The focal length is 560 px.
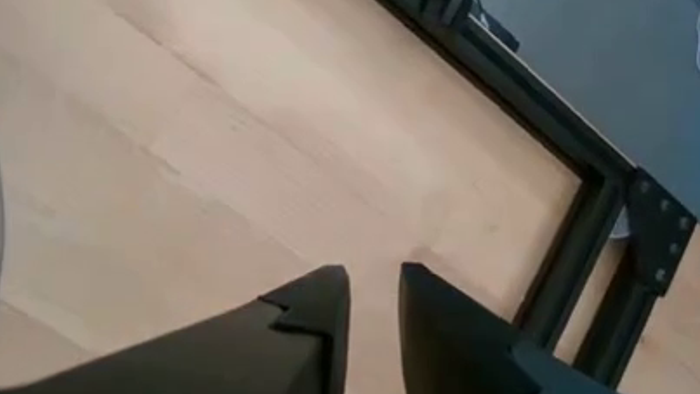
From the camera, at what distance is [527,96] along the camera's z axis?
35.5 centimetres

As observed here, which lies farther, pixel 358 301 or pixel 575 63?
pixel 575 63

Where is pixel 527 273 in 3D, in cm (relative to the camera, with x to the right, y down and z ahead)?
(11.3, 4.9, 36.7)

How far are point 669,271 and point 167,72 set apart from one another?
0.344 meters

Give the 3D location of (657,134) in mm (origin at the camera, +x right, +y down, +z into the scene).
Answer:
(879, -180, 1663)

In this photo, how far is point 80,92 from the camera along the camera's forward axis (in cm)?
26.3

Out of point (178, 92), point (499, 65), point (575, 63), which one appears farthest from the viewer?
point (575, 63)

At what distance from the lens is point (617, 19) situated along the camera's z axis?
5.344 feet

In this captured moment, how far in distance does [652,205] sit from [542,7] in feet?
4.210

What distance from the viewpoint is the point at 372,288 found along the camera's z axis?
1.057 feet

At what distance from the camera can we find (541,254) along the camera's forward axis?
1.224ft

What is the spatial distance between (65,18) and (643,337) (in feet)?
1.359

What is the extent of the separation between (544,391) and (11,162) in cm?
26.2

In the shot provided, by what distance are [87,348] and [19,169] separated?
0.297ft

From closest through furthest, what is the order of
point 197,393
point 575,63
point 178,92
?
point 197,393 < point 178,92 < point 575,63

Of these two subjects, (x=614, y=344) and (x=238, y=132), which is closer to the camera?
(x=238, y=132)

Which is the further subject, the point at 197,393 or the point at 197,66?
the point at 197,66

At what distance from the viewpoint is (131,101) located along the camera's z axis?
0.896 feet

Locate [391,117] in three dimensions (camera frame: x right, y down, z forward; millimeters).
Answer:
(24, -47, 333)

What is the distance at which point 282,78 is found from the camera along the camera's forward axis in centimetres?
30.6

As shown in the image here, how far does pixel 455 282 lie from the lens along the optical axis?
0.347 meters

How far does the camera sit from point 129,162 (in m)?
0.271

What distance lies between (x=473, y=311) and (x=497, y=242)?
28.4 cm
